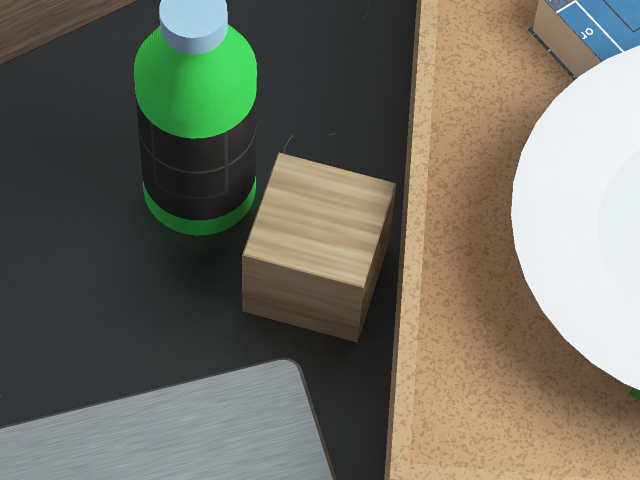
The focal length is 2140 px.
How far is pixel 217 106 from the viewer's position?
0.971m

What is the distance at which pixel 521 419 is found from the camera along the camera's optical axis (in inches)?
40.16

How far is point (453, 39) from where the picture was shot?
1125mm

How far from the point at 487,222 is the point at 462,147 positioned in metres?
0.045

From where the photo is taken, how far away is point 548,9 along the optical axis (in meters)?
1.100

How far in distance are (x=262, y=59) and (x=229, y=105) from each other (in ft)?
0.487

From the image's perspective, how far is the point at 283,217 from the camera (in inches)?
39.59

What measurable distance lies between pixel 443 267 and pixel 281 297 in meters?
0.089

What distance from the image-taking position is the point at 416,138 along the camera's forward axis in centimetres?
101.0

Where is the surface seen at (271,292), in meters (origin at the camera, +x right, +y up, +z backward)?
(-0.023, -0.025, -1.020)

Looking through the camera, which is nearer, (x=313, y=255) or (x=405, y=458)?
(x=405, y=458)

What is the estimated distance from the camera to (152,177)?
3.401ft

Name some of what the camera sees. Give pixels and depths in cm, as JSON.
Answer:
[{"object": "bottle", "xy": [197, 118], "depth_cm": 97.2}]

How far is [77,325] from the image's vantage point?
104.0 centimetres

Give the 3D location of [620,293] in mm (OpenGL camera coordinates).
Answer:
(142, -25, -1015)

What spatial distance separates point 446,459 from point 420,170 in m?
0.137

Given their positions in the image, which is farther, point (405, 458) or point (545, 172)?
point (545, 172)

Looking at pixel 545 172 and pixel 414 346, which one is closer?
pixel 414 346
